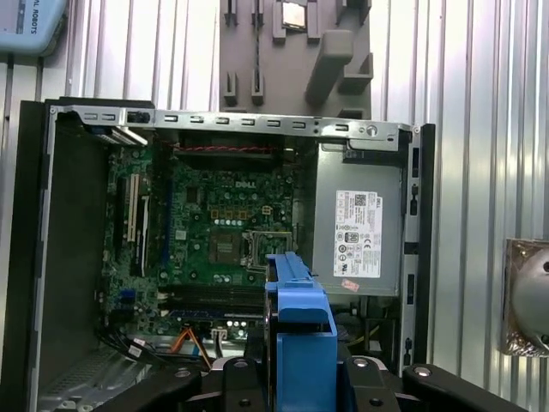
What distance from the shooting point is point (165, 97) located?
0.468m

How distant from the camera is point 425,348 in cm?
29.3

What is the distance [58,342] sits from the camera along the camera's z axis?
327 millimetres

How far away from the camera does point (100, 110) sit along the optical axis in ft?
0.949

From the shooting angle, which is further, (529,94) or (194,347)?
(529,94)

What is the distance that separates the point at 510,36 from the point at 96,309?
68.4 centimetres

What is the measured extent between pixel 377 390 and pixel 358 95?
43.8 cm

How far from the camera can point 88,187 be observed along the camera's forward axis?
1.269 ft

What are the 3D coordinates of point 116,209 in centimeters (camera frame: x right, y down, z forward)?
(-20.2, 0.0, 43.9)

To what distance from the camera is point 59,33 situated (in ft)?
1.509

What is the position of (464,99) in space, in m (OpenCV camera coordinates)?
(0.274, -0.158, 0.481)

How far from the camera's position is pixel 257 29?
0.461m

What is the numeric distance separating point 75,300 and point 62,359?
58mm

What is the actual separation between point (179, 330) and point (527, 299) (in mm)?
456

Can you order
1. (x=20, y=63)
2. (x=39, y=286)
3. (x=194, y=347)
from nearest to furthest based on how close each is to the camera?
1. (x=39, y=286)
2. (x=194, y=347)
3. (x=20, y=63)

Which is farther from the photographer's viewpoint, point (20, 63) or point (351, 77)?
point (20, 63)

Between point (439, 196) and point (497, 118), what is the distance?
0.142m

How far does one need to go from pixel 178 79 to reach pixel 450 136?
0.390 metres

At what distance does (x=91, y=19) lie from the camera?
0.469 meters

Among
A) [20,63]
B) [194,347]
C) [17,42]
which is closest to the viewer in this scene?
[194,347]

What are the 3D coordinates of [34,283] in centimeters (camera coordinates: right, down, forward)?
(-20.3, 6.3, 28.8)

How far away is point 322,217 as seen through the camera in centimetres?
30.8
